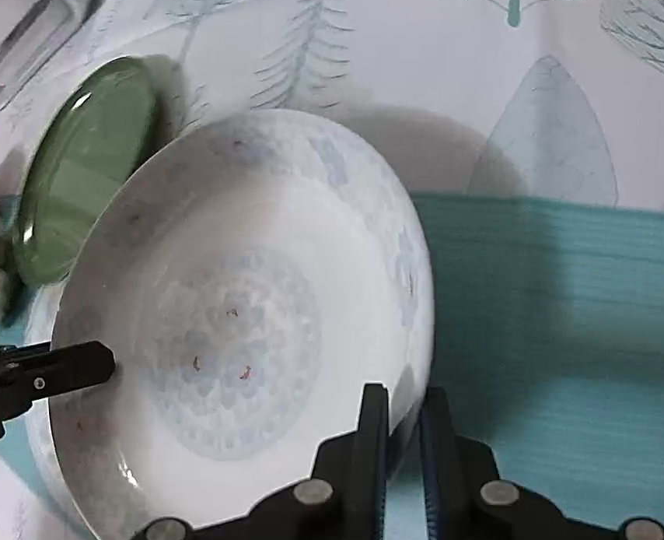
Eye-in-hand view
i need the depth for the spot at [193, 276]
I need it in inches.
Roughly 7.7 in from the viewpoint.
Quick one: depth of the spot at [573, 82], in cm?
I'd estimate 16.8 cm.
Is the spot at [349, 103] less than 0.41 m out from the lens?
Yes
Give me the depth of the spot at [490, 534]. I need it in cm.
Estimated at 6.7 cm.
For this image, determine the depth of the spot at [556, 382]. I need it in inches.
5.8 in or so.
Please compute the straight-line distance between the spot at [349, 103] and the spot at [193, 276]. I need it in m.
About 0.107 m, straight-line.
